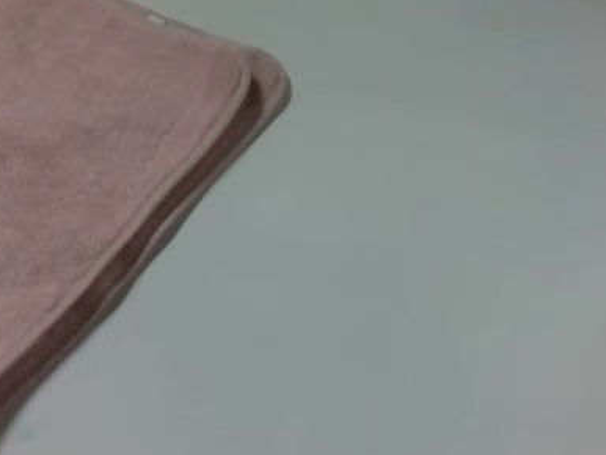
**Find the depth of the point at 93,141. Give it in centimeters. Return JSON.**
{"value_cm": 49.9}

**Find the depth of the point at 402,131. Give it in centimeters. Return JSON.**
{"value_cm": 55.5}

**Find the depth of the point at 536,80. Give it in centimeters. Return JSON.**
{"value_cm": 60.2}

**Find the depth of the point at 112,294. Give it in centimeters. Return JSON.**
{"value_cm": 44.9}

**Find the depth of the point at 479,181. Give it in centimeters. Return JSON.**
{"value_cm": 53.7}

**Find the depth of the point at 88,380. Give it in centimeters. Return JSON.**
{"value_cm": 42.2}

